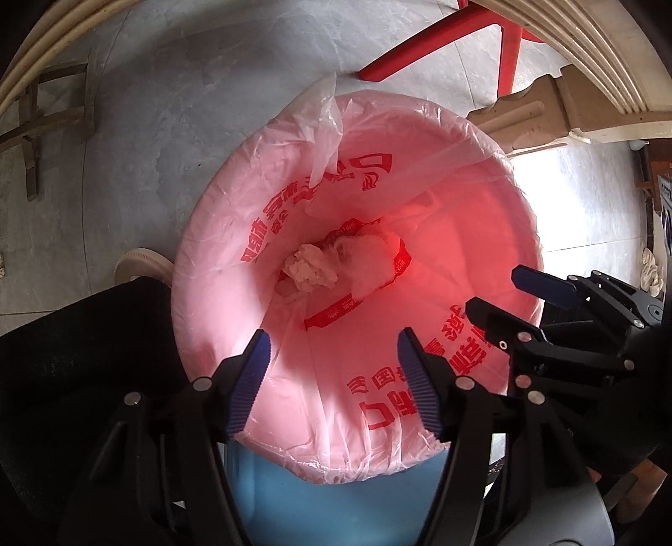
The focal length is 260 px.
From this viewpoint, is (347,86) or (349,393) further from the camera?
(347,86)

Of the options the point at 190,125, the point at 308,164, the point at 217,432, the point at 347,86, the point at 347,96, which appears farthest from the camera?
the point at 347,86

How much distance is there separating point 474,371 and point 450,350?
4.0 cm

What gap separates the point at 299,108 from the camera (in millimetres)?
103

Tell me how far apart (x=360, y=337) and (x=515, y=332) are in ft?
0.760

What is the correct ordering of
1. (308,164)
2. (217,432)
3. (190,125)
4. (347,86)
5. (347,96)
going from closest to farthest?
(217,432) → (347,96) → (308,164) → (190,125) → (347,86)

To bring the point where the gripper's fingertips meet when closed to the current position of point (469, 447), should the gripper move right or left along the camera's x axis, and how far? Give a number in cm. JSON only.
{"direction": "right", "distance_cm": 3.5}

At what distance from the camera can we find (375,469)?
15.3 cm

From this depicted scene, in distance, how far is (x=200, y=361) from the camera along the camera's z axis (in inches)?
4.63

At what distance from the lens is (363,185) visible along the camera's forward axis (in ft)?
0.779

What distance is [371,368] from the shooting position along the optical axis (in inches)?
10.53

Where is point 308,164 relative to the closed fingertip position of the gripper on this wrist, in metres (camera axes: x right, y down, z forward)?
(-0.016, -0.100, 0.019)

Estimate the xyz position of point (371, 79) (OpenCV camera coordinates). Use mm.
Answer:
(62, -333, 358)

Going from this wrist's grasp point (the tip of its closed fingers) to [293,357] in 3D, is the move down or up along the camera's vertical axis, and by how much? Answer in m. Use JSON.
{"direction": "down", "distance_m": 0.060}

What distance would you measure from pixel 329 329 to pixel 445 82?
523 millimetres

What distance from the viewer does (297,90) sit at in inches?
13.70

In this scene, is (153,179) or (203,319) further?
(153,179)

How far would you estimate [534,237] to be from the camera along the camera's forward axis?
0.151m

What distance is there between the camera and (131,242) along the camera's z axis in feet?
1.098

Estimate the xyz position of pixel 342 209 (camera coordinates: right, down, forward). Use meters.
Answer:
(0.007, -0.073, 0.304)

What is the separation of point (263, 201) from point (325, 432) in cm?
18.0

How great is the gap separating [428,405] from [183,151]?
0.443 metres

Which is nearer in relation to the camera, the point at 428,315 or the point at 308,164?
the point at 308,164

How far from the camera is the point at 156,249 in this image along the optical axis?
0.347 meters

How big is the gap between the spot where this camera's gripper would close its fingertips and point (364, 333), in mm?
206

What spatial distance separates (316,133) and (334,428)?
211 mm

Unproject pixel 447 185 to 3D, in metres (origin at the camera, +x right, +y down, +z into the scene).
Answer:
(0.092, -0.071, 0.194)
